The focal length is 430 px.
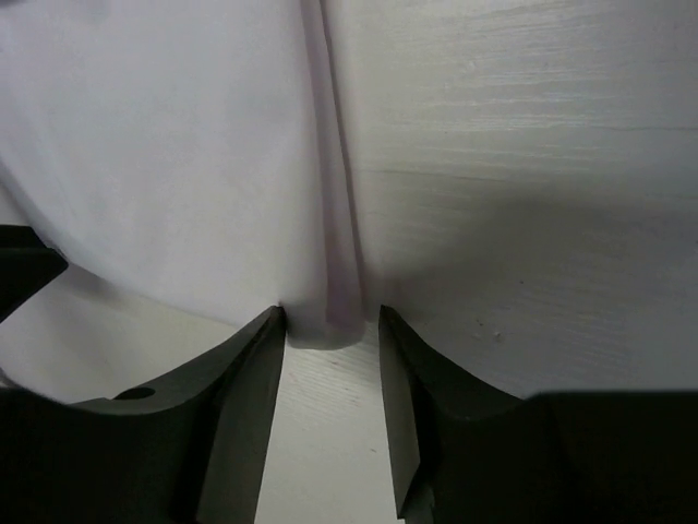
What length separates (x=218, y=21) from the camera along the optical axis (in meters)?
0.122

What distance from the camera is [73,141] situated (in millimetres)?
204

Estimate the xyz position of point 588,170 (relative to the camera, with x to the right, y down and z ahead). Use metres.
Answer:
(0.053, -0.022, 0.093)

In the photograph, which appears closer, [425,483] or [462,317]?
[425,483]

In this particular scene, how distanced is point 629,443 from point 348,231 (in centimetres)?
11.0

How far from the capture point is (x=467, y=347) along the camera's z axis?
13.8 centimetres

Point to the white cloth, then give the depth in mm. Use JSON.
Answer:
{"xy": [164, 142], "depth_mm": 168}

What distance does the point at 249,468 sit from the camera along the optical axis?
0.317 ft

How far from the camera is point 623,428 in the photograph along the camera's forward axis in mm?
32

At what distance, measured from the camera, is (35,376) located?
1.834 feet

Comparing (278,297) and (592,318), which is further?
(278,297)

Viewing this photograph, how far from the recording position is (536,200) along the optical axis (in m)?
0.103

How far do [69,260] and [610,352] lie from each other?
0.959ft

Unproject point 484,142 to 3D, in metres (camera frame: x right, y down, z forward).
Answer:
(0.033, -0.030, 0.102)

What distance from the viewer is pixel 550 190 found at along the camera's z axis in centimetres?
10.0

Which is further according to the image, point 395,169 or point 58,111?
point 58,111

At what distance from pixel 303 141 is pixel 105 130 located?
112mm

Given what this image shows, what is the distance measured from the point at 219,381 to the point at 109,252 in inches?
7.62
